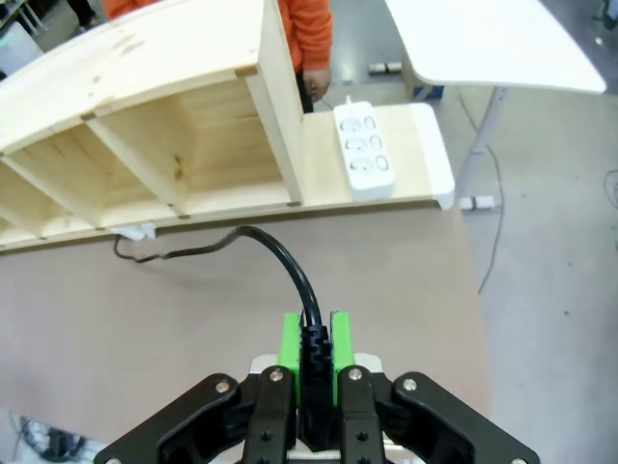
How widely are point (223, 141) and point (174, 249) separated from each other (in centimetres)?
21.8

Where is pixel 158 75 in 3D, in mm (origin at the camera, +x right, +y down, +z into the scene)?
(-154, -168, 306)

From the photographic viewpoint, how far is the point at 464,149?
1641mm

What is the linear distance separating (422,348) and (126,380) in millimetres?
510

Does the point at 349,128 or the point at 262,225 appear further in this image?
the point at 262,225

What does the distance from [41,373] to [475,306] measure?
0.86 m

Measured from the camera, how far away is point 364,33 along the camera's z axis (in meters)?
2.10

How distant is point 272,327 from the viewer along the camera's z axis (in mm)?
540

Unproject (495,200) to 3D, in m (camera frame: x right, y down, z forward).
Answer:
(0.894, -0.193, 1.504)

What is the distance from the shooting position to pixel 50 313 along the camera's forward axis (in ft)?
1.98

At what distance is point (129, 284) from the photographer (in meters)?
0.60

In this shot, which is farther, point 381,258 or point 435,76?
point 435,76

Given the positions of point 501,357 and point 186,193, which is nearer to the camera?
point 186,193

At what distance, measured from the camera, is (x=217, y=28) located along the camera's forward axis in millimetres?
322

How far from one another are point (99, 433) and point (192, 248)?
1.326ft

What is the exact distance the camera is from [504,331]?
4.188 ft

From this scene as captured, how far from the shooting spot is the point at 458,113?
5.681 ft
